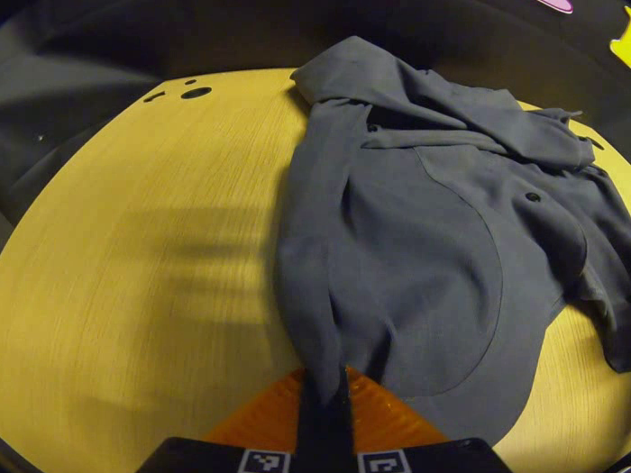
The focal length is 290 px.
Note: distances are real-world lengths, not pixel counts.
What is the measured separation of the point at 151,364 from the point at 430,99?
0.384 metres

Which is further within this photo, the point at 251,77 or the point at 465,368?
the point at 251,77

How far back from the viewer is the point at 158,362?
13.3 cm

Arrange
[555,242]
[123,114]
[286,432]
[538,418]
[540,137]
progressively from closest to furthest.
1. [286,432]
2. [538,418]
3. [555,242]
4. [540,137]
5. [123,114]

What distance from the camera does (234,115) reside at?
33.7cm

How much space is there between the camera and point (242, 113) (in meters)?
0.340

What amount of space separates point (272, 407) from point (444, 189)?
0.691 feet

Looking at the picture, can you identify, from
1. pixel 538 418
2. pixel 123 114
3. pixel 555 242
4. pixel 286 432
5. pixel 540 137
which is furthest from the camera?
pixel 123 114

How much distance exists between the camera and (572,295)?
5.80 inches

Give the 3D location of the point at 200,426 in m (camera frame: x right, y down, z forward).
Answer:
(-0.061, 0.109, 0.108)

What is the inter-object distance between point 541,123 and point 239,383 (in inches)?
17.20

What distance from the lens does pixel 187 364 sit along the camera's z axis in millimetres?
134

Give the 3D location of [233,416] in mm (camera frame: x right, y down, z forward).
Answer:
(-31, 74, 84)

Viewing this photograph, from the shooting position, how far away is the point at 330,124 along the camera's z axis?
9.79 inches

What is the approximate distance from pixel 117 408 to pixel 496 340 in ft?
0.734

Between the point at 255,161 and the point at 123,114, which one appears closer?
the point at 255,161

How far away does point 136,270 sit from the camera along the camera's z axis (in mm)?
177

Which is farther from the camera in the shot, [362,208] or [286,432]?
[362,208]

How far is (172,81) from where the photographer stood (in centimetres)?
49.7

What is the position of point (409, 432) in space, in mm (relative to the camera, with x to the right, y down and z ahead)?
(31, 75, 72)

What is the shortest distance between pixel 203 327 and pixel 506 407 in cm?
17.8

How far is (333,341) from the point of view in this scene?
13.3cm

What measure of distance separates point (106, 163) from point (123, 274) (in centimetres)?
20.9
